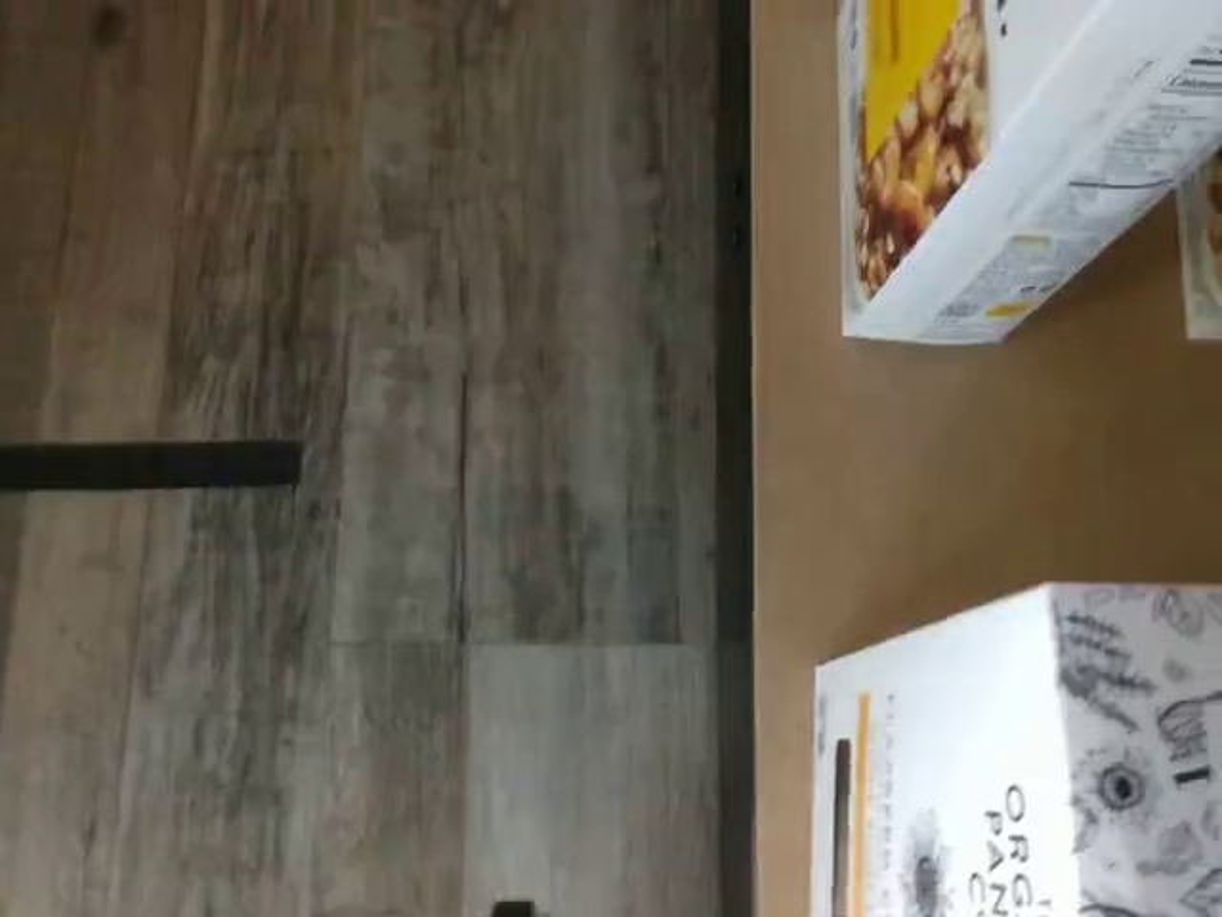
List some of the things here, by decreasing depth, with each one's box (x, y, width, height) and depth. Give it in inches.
- white food box: [838, 0, 384, 344], 11.2 in
- white food box: [811, 585, 411, 332], 8.0 in

